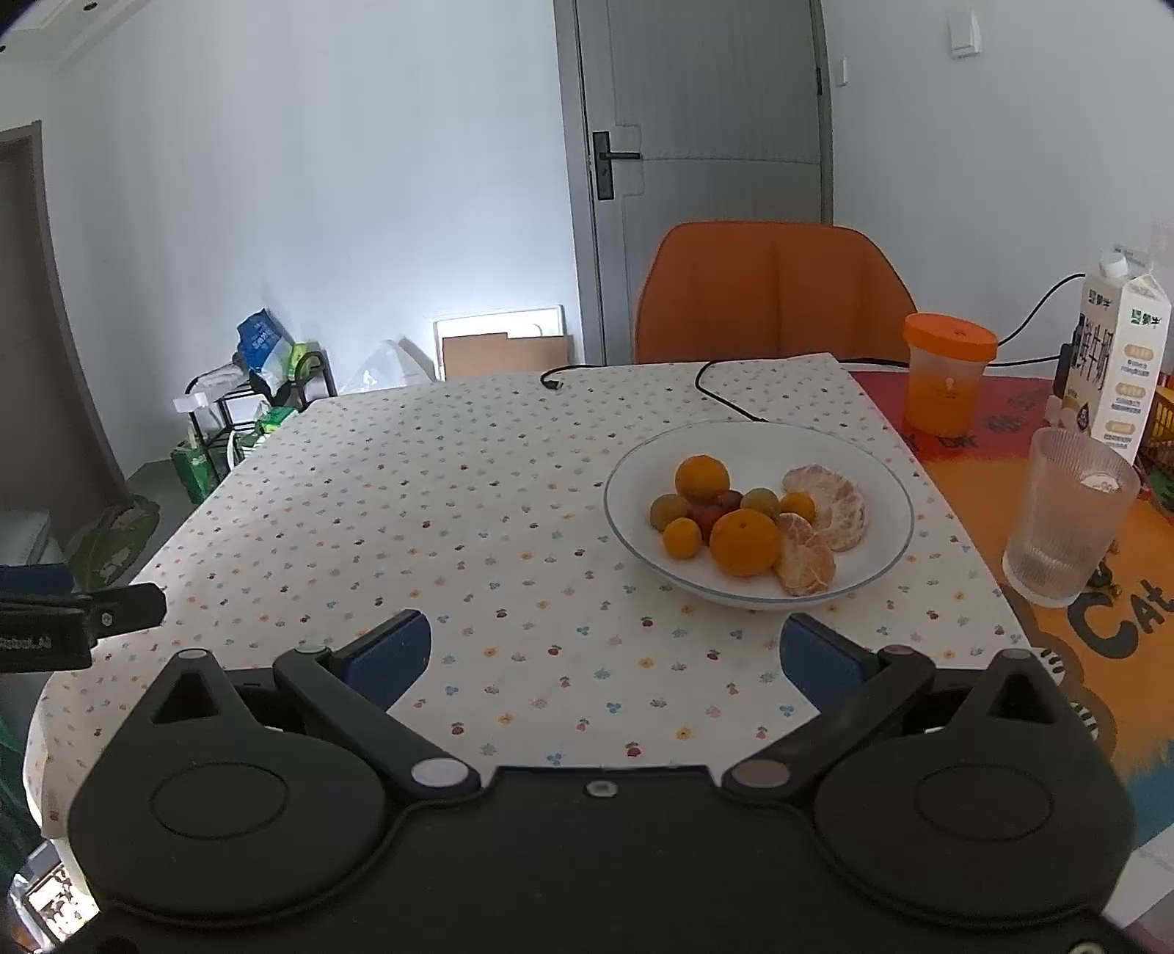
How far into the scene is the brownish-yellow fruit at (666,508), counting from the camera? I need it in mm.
roughly 364 millimeters

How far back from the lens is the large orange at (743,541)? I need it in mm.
roughly 314 millimeters

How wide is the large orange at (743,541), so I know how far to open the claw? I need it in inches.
roughly 1.7 inches

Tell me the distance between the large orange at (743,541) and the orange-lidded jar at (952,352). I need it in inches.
roughly 12.1 inches

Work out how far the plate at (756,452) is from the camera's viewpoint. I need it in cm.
roughly 42.1 centimeters

